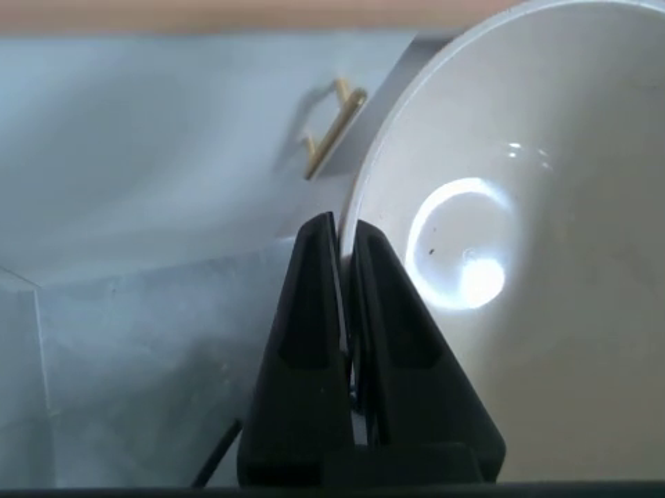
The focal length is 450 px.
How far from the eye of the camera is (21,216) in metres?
0.426

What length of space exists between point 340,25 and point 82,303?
0.797m

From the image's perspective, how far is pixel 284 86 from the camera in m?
0.306

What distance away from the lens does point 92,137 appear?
0.311 metres

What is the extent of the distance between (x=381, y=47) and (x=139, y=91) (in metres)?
0.154

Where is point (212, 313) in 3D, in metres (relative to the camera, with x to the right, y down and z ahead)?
(-0.247, 0.133, 0.923)

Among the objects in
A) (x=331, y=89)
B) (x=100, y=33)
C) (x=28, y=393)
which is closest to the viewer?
(x=100, y=33)

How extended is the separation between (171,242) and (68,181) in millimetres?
288

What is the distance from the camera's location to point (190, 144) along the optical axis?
14.17 inches

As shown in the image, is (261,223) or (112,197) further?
(261,223)

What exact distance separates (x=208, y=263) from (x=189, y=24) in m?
0.761

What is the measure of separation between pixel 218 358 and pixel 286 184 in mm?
521

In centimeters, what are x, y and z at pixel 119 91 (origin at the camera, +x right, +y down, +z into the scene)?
(-12.7, -9.4, 26.5)

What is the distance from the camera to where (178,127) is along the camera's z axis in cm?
32.6

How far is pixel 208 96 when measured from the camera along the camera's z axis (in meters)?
0.293

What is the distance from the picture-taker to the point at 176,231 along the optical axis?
604 millimetres

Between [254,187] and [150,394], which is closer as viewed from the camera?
[254,187]

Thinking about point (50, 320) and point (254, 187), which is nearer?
point (254, 187)

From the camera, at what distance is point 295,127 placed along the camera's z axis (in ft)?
1.232

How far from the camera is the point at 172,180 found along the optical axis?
16.72 inches

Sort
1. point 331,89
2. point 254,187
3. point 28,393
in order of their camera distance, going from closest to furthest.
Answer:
point 331,89 → point 254,187 → point 28,393

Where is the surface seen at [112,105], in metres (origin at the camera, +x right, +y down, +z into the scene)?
(-0.138, -0.090, 0.278)

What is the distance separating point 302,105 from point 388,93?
0.238ft
